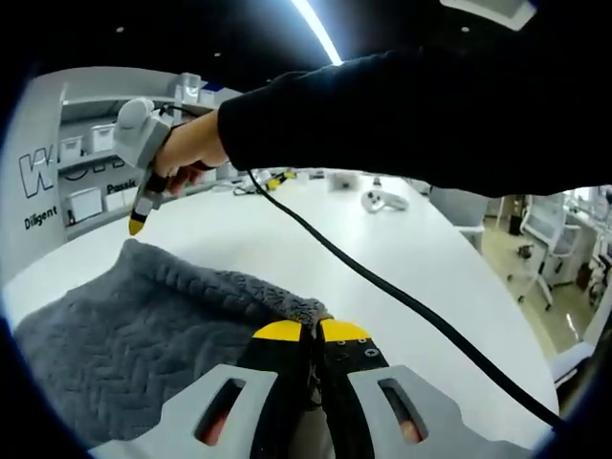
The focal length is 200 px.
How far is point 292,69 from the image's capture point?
2.97 m

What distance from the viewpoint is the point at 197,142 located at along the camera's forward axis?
0.17m

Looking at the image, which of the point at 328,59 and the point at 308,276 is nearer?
the point at 308,276

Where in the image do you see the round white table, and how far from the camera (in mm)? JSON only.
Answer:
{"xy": [382, 249], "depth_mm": 295}

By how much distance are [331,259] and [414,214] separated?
0.32m

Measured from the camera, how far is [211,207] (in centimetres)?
66.6

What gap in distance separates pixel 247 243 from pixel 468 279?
1.121 feet

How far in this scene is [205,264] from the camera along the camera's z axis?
10.49 inches

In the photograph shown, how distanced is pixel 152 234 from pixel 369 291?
0.51 meters

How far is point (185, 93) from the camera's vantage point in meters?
1.68

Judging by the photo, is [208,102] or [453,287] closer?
[453,287]

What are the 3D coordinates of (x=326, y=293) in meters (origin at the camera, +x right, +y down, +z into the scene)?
(0.017, 0.066, 0.203)

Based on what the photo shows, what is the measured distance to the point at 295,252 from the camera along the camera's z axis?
0.30 meters

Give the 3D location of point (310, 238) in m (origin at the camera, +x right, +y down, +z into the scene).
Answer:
(0.001, 0.015, 0.350)

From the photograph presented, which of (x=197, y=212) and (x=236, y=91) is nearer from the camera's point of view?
(x=197, y=212)

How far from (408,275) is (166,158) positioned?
0.32 metres

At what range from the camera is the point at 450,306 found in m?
0.15

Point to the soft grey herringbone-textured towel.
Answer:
(143, 325)

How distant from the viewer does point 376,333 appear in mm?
144
